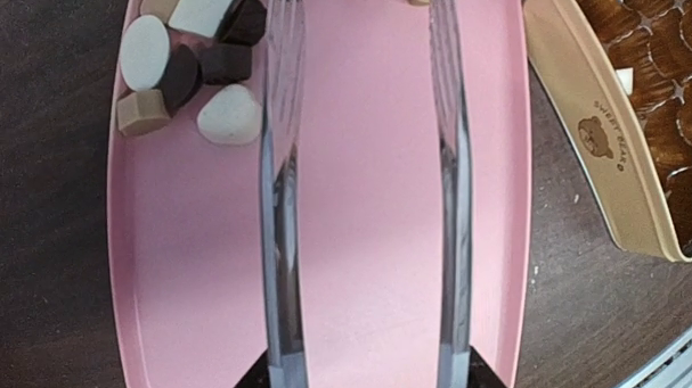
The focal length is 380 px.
[request] Does a leftward translation of the gripper move it away from the pink tray at 181,191?
[reply] No
[request] which direction does the cream-white oval chocolate at 230,121 need to go to line up with the gripper, right or left as seen in the picture?
[reply] Right
[request] Relative to the photo, should the pink tray at 181,191 be pushed down or up so it arrives at the cream-white oval chocolate at 230,121?
[reply] Up
